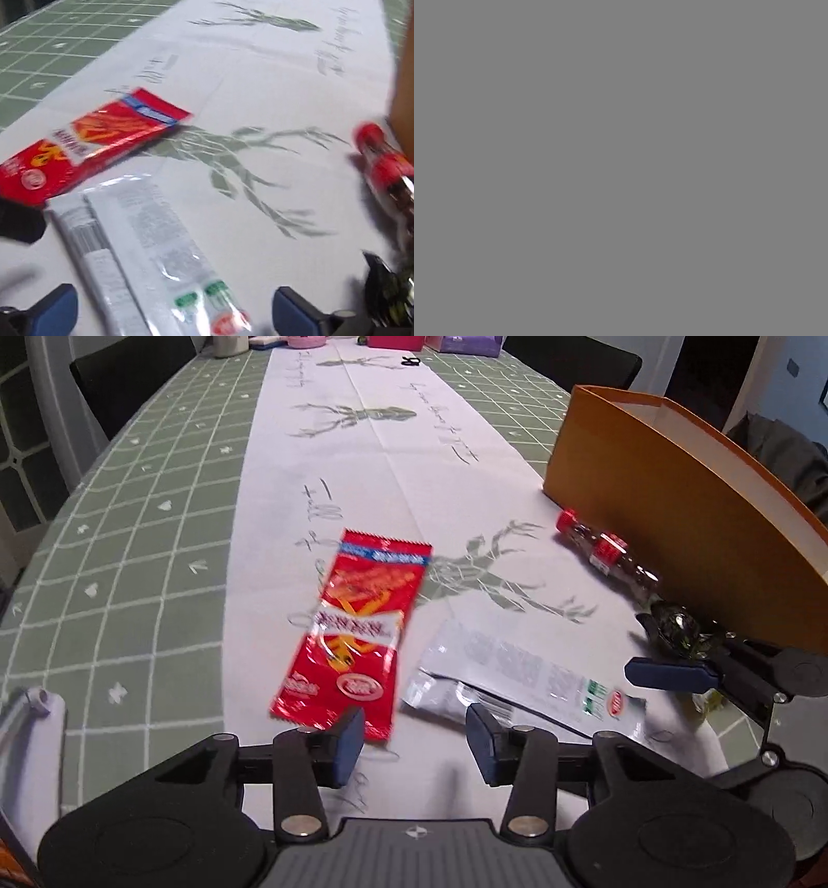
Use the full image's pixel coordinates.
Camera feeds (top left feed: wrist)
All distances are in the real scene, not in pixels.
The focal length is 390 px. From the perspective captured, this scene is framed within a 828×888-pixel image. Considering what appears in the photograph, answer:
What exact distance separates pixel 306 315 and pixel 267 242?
9.7 cm

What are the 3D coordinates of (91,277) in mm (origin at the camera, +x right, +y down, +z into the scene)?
(-52, 49, 167)

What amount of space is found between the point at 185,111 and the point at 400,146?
0.536 feet

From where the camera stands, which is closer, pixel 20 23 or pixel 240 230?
pixel 240 230

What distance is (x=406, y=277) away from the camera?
0.145m

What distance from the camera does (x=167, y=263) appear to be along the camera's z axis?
16.2 cm

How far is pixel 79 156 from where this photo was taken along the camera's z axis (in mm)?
234

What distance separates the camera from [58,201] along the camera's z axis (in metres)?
0.207

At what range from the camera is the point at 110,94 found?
1.052 feet

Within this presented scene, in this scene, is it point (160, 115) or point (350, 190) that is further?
point (160, 115)

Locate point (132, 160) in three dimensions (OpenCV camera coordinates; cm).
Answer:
(-4.9, -0.5, 25.2)

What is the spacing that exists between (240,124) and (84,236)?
146 mm

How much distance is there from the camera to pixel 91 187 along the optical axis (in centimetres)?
23.0

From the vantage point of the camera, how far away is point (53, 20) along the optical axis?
0.500 m

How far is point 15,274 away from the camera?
18.0cm

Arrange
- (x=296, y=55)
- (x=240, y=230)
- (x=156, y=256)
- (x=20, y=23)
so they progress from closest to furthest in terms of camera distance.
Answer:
(x=156, y=256) → (x=240, y=230) → (x=296, y=55) → (x=20, y=23)

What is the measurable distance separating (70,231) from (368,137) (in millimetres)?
190
